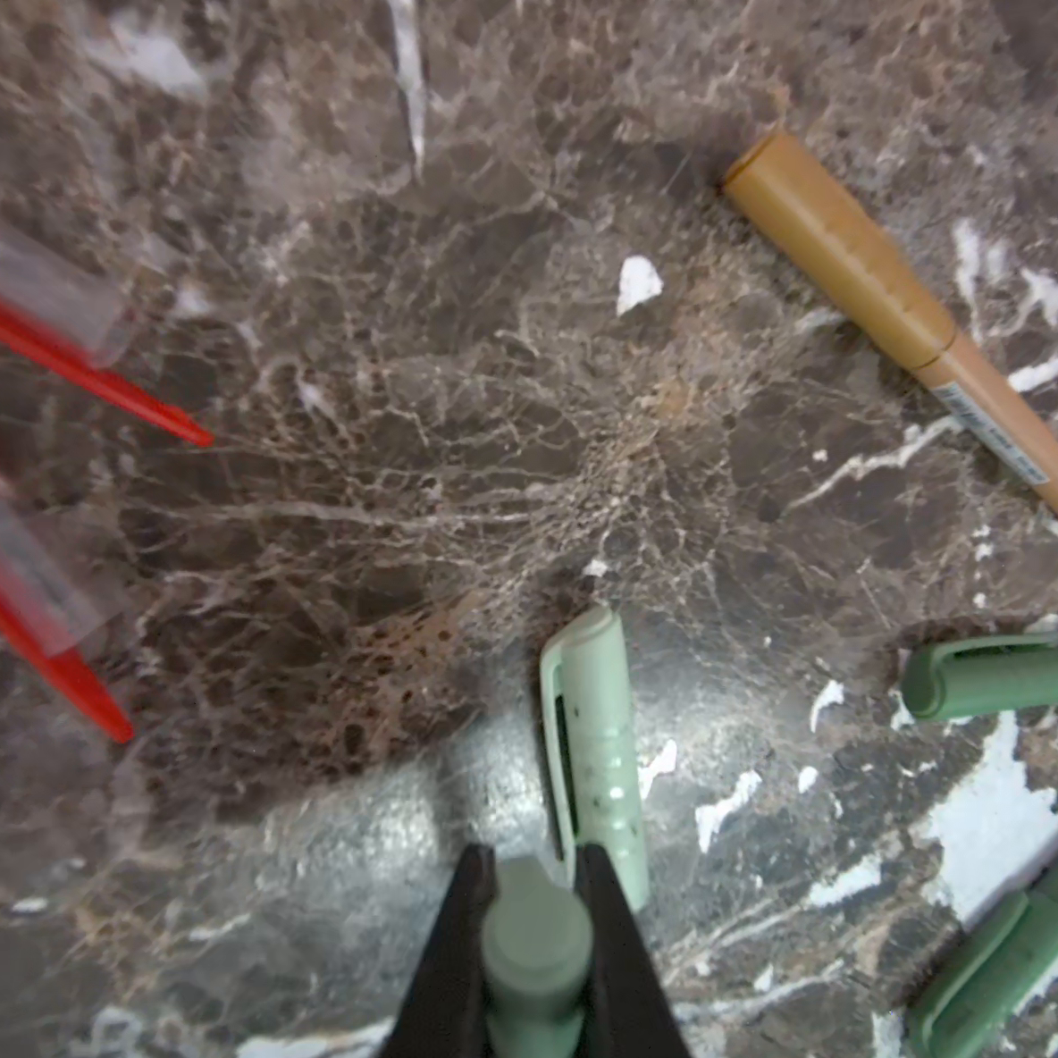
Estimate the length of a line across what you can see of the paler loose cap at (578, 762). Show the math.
Physical size: about 1.8 cm
Opposite edges: (546, 766), (636, 757)
Size in the image = sqrt((636 - 546)^2 + (766 - 757)^2) = 90 px
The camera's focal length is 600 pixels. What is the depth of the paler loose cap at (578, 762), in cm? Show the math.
Depth = focal length * physical size / size in the image = 600 * 1.8 / 90 = 12.0 cm
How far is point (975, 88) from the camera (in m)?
0.132
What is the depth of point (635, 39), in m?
0.108
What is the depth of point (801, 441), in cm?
13.2
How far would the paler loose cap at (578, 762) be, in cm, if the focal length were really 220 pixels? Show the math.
Depth = focal length * physical size / size in the image = 220 * 1.8 / 90 = 4.4 cm
